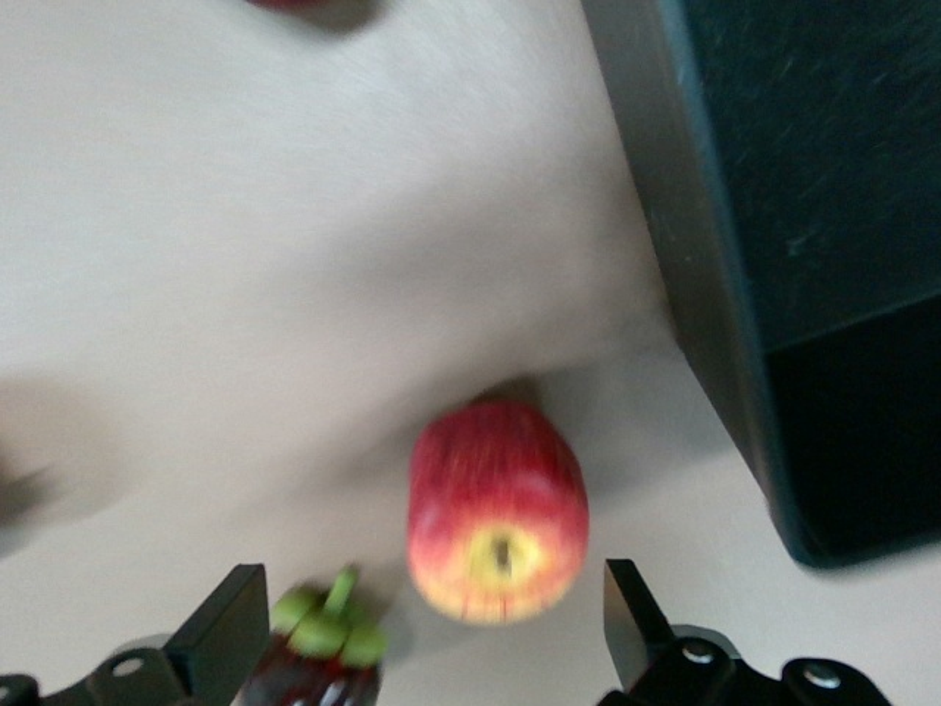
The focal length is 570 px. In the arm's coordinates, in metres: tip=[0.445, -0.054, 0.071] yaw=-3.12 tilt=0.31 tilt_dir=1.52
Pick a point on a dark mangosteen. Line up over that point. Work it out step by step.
Dark mangosteen: pixel (312, 658)
Going straight down, the gripper lands at: (443, 532)
Offset right in the picture ≈ -0.060 m
Offset up in the picture ≈ -0.087 m
Picture right, in the arm's axes = (cos(yaw), sin(yaw)) = (cos(-3.12), sin(-3.12)) = (-1.000, -0.022)
Picture up, in the arm's axes = (-sin(yaw), cos(yaw)) = (0.022, -1.000)
Move = offset right × picture right + offset up × picture up = -0.060 × (-1.000, -0.022) + (-0.087) × (0.022, -1.000) = (0.058, 0.088) m
Target = tip + move = (0.445, -0.054) + (0.058, 0.088) = (0.503, 0.034) m
Length of the move = √(0.058² + 0.088²) = 0.105 m
Already lined up (within 0.02 m)? 0.105 ≥ 0.02, so no
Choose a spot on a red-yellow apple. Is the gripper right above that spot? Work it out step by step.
Red-yellow apple: pixel (497, 512)
Going straight down, the gripper lands at: (443, 532)
Offset right in the picture ≈ 0.017 m
Offset up in the picture ≈ 0.007 m
Picture right, in the arm's axes = (cos(yaw), sin(yaw)) = (cos(-3.12), sin(-3.12)) = (-1.000, -0.022)
Picture up, in the arm's axes = (-sin(yaw), cos(yaw)) = (0.022, -1.000)
Move = offset right × picture right + offset up × picture up = 0.017 × (-1.000, -0.022) + 0.007 × (0.022, -1.000) = (-0.017, -0.007) m
Target = tip + move = (0.445, -0.054) + (-0.017, -0.007) = (0.428, -0.061) m
Length of the move = √((-0.017)² + (-0.007)²) = 0.018 m
Lined up (within 0.02 m)? 0.018 < 0.02, so yes
